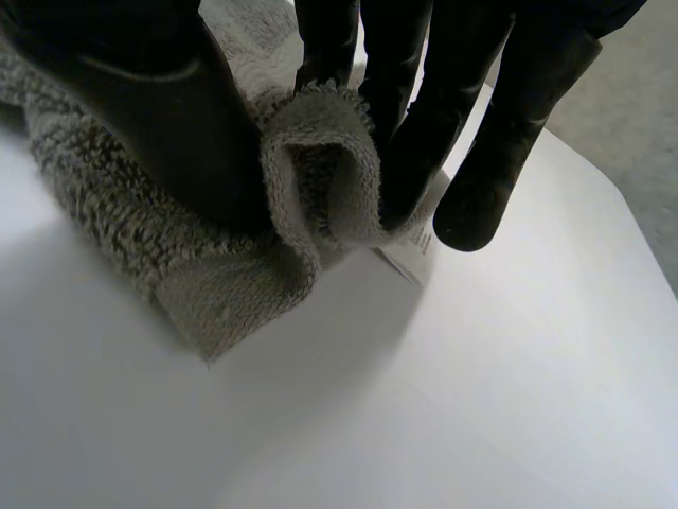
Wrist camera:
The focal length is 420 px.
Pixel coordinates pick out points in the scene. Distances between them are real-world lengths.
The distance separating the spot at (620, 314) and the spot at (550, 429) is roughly 13.3 cm.
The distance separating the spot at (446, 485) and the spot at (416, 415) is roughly 2.4 cm.
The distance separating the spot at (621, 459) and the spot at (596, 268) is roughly 14.8 cm.
